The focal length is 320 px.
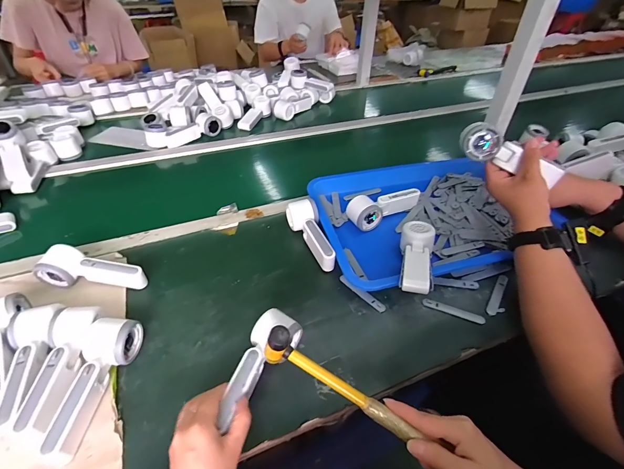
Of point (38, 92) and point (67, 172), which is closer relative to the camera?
point (67, 172)

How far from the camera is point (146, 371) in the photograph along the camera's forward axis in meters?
0.443

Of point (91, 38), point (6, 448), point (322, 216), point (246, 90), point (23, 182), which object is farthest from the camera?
point (91, 38)

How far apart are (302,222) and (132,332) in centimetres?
33.7

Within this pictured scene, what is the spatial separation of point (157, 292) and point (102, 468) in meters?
0.247

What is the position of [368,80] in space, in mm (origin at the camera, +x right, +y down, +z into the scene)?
(238, -647, 1348)

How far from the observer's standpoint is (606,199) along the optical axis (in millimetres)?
609

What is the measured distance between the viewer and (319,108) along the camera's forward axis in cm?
120.6

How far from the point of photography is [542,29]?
654 mm

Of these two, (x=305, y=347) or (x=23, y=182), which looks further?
(x=23, y=182)

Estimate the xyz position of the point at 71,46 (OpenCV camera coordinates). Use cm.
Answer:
(-104.4, -81.4, 138.8)

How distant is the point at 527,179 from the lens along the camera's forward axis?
51.4 centimetres

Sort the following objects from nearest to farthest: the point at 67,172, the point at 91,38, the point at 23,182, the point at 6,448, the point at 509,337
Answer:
the point at 6,448, the point at 509,337, the point at 23,182, the point at 67,172, the point at 91,38

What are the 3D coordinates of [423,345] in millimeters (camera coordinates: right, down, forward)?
(168, 167, 482)

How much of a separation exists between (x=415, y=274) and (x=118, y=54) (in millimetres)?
1713

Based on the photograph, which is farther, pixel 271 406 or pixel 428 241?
pixel 428 241

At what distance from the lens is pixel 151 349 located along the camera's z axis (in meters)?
0.466

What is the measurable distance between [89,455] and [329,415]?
283 millimetres

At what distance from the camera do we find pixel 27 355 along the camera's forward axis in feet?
1.348

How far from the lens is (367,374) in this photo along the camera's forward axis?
0.446 m

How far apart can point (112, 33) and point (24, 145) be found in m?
0.958

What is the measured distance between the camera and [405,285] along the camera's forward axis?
489 mm

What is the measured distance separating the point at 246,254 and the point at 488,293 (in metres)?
0.439
